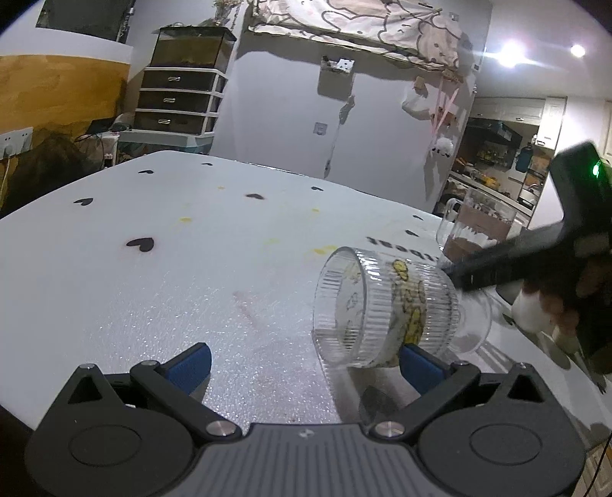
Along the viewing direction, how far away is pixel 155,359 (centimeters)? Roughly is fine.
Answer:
14cm from the camera.
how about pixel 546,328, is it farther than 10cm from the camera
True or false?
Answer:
True.
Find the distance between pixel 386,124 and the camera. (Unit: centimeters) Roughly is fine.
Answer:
Around 113cm.
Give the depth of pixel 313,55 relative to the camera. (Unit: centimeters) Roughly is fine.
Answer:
About 96cm.
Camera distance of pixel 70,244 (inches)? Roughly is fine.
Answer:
Maybe 8in.
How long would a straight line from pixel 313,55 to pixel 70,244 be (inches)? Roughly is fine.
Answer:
About 49in.
